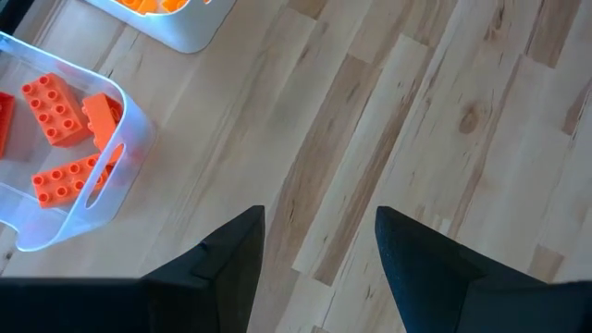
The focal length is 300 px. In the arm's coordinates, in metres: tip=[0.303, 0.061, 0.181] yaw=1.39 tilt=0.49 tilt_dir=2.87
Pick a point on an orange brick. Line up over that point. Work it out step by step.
Orange brick: pixel (48, 95)
Where the gripper would land: (300, 216)
Error right in the image ≈ -0.232 m
Error up in the image ≈ 0.109 m
Image right, in the arm's axes = (cos(yaw), sin(yaw)) = (cos(1.39), sin(1.39)) = (0.180, 0.984)
Image up, in the arm's axes = (-sin(yaw), cos(yaw)) = (-0.984, 0.180)
Move = error right * image right + error up * image up = -0.232 * (0.180, 0.984) + 0.109 * (-0.984, 0.180) = (-0.149, -0.209) m
New position = tip + move = (0.303, 0.061) + (-0.149, -0.209) = (0.154, -0.148) m
Distance to move = sqrt((-0.149)^2 + (-0.209)^2) = 0.257 m
Lined up to begin with (within 0.02 m)? 0.257 >= 0.02, so no
